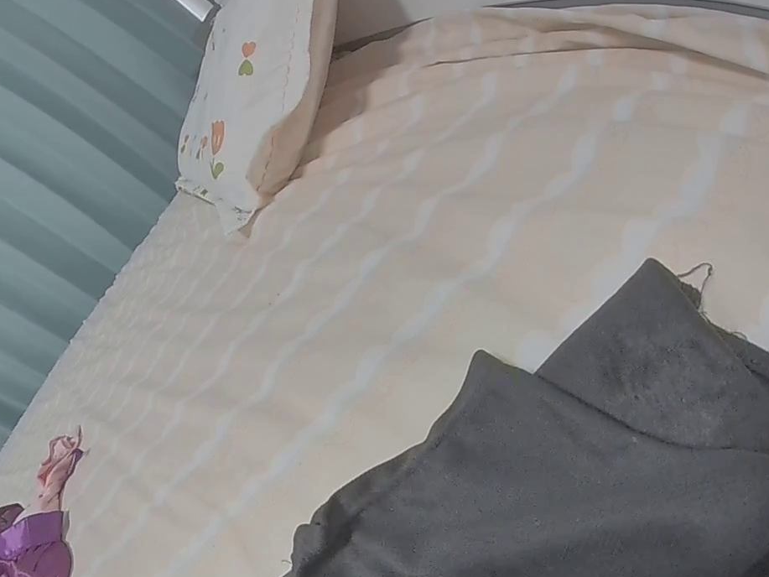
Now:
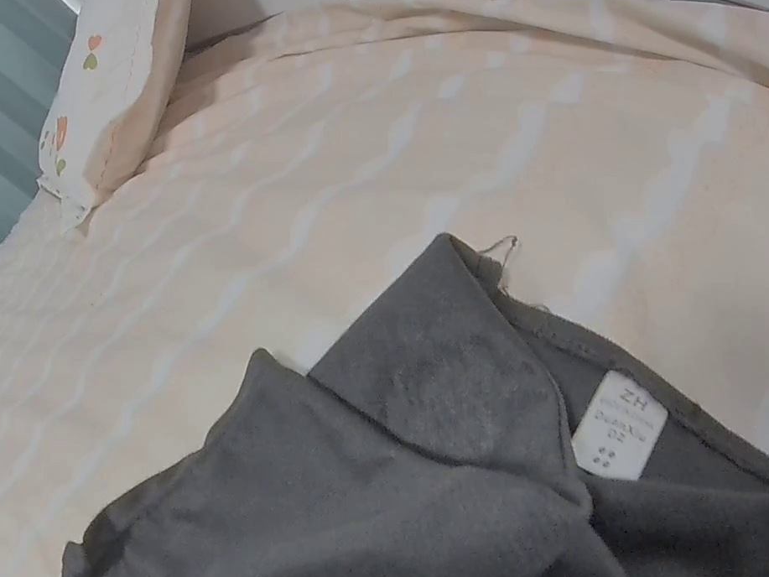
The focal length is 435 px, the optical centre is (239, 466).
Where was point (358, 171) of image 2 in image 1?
[548, 188]
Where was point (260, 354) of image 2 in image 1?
[481, 355]
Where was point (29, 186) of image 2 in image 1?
[164, 188]
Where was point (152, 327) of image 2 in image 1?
[348, 328]
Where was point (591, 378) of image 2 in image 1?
out of view
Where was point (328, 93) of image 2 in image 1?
[496, 104]
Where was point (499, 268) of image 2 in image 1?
[697, 294]
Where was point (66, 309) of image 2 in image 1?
[239, 307]
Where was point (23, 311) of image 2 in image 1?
[183, 307]
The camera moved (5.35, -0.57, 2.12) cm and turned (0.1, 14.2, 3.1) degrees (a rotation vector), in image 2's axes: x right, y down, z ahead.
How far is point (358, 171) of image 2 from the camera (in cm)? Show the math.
Same point in image 1: (548, 188)
Lens distortion: too large to triangulate
Estimated depth ≈ 21.8 cm
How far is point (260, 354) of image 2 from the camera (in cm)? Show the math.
Same point in image 1: (481, 355)
Lens distortion: too large to triangulate
Estimated depth ≈ 19.3 cm
